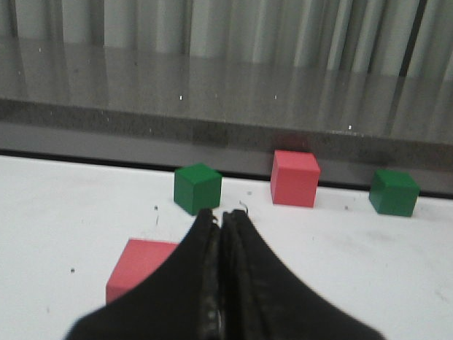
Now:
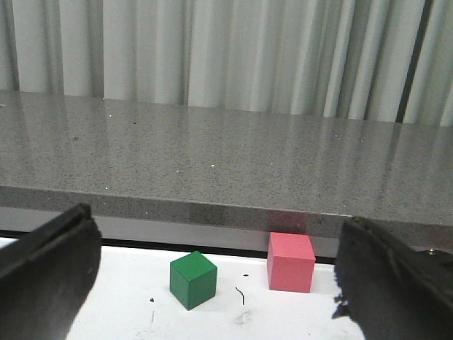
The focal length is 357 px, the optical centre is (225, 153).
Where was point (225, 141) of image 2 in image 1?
[228, 80]
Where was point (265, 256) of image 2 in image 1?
[269, 177]
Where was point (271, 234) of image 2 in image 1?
[276, 152]
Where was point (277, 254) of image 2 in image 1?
[282, 165]
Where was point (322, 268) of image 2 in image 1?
[326, 189]
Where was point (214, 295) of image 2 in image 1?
[218, 205]
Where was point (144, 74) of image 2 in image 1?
[144, 21]
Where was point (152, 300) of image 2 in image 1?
[156, 208]
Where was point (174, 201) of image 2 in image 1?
[178, 118]
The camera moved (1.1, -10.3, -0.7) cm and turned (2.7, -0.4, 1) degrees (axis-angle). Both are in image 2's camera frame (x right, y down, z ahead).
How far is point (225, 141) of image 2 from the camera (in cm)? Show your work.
Match in image 1: (228, 80)
Lens distortion: small
Without the rotation = (228, 80) rotated by (-2.7, 0.4, -1) degrees = (229, 97)
Parallax in y = 97 - 141 = -44 px
Pixels from centre = 97 - 153 = -56 px
Depth = (focal length × move down - pixels from centre × move ahead) / parallax = (357 × (-10.3) - (-56) × (-0.7)) / (-44) = (-3677.1 - 39.2) / (-44) = -3716.3 / (-44) = 84.5 cm
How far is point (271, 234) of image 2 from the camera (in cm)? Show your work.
Match in image 1: (276, 152)
Lens distortion: small
Without the rotation = (276, 152) rotated by (-2.7, 0.4, -1) degrees = (279, 168)
Parallax in y = 168 - 234 = -66 px
Pixels from centre = 168 - 153 = 15 px
Depth = (focal length × move down - pixels from centre × move ahead) / parallax = (357 × (-10.3) - 15 × (-0.7)) / (-66) = (-3677.1 - (-10.5)) / (-66) = -3666.6 / (-66) = 55.6 cm
